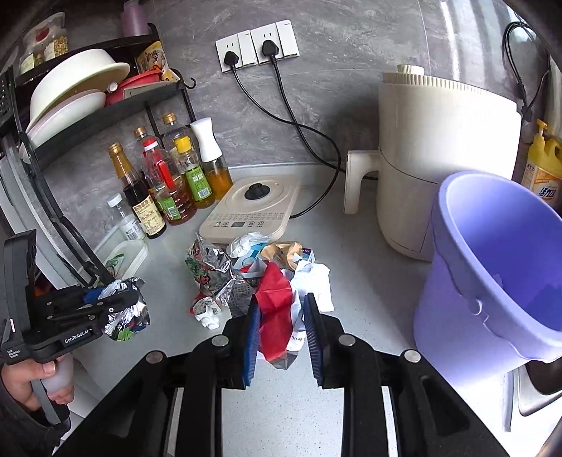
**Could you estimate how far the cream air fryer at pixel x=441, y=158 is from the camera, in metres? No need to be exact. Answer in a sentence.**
From where the picture was taken, the cream air fryer at pixel x=441, y=158 is about 0.18 m away.

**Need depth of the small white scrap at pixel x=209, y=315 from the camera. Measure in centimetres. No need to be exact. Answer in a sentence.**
The range from the camera to the small white scrap at pixel x=209, y=315 is 25 cm.

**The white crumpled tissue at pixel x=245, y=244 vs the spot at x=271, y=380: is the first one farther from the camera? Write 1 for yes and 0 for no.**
1

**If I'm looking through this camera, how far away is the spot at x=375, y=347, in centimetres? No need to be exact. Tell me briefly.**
The spot at x=375, y=347 is at a depth of 21 cm.

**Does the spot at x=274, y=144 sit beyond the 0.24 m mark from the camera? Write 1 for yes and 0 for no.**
1

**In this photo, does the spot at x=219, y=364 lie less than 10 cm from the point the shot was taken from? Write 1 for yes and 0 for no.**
1

